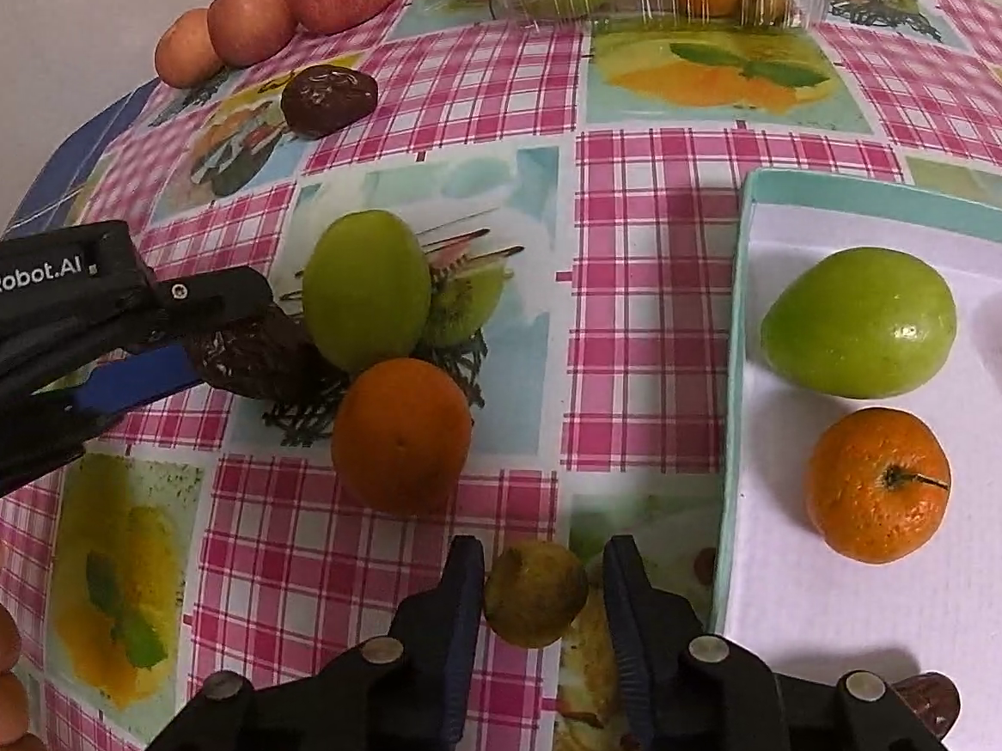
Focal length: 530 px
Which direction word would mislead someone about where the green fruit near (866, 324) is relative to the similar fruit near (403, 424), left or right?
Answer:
left
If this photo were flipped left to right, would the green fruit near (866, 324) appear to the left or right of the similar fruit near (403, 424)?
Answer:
left
